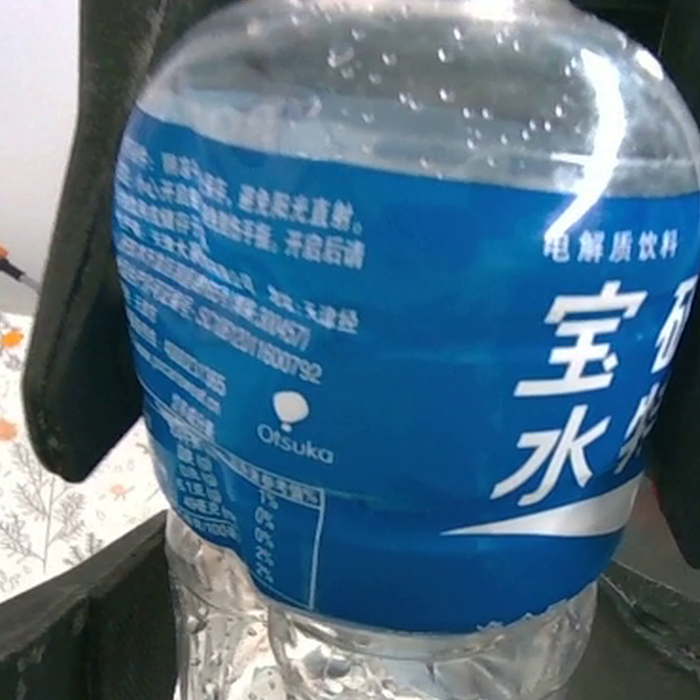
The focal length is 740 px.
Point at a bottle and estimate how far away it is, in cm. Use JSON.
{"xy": [415, 201], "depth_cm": 5.5}
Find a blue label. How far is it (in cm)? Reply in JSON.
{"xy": [402, 371], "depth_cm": 6.0}
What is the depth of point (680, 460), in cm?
8.1
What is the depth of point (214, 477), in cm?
7.4
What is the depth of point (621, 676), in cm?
9.0
